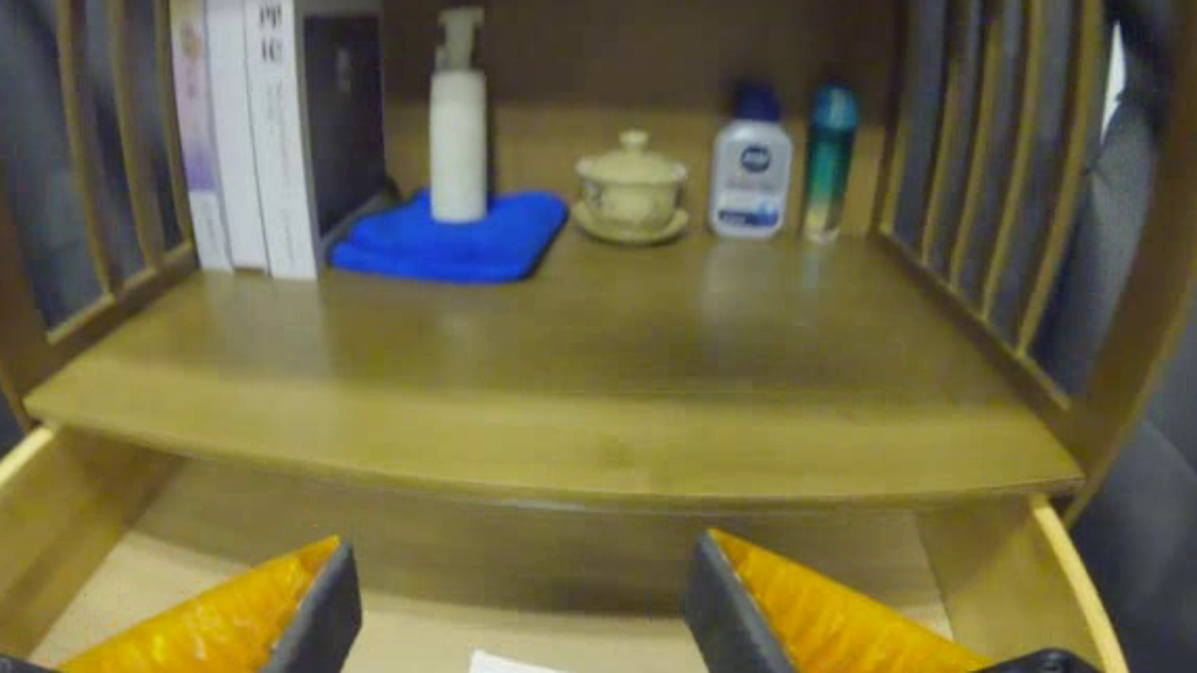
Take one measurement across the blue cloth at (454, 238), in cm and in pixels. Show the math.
True size ≈ 14.6 cm
Opposite edges: (343, 238), (552, 238)
Apparent size = 552 − 343 = 209 px
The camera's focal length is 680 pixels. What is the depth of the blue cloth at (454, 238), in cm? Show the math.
Depth = focal length × true size / apparent size = 680 × 14.6 / 209 = 47.5 cm
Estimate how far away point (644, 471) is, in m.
0.250
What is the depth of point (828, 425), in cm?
27.4
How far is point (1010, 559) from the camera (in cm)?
22.9
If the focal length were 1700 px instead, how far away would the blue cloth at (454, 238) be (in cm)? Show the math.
Depth = focal length × true size / apparent size = 1700 × 14.6 / 209 = 118.8 cm
